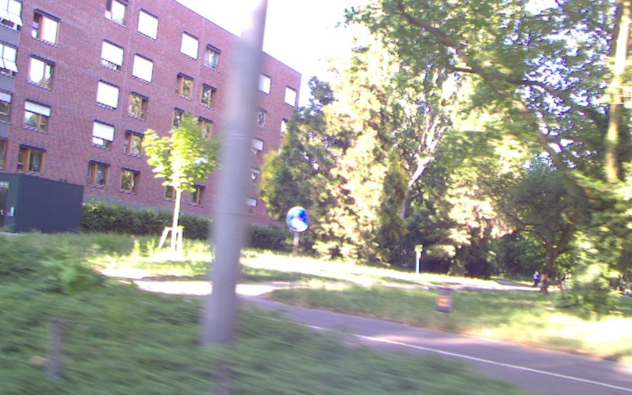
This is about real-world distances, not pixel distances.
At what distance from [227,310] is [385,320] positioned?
8.44 metres

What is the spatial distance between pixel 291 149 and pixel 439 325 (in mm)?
33362

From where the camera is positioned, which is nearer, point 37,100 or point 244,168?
point 244,168

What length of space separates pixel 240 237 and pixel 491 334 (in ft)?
27.5

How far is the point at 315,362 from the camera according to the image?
5.50 m

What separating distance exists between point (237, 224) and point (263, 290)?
39.1 ft

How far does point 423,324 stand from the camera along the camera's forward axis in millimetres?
12501

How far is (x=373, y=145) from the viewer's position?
127 ft

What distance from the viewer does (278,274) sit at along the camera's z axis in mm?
21097

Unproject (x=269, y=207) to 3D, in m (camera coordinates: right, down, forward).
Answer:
(-3.23, 0.67, 42.85)

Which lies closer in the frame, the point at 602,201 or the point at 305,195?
the point at 602,201

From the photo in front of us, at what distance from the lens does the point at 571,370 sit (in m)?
9.28

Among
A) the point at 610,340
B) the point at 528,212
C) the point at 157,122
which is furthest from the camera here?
the point at 157,122

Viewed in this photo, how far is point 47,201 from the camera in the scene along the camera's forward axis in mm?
31560

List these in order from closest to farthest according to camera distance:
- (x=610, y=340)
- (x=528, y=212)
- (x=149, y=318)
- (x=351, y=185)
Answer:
(x=149, y=318) → (x=610, y=340) → (x=528, y=212) → (x=351, y=185)

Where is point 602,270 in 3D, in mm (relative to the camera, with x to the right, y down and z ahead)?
(10391, 2563, 22187)

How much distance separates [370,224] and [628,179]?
19.9 m

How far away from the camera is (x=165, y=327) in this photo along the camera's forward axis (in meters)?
6.07

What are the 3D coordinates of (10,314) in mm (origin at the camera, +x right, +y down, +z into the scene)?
(-2679, 985, 5329)

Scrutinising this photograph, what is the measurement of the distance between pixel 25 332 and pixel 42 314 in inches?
18.3

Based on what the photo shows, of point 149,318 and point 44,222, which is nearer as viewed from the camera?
point 149,318

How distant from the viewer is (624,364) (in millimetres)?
10478

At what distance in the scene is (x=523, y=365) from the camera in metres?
9.24
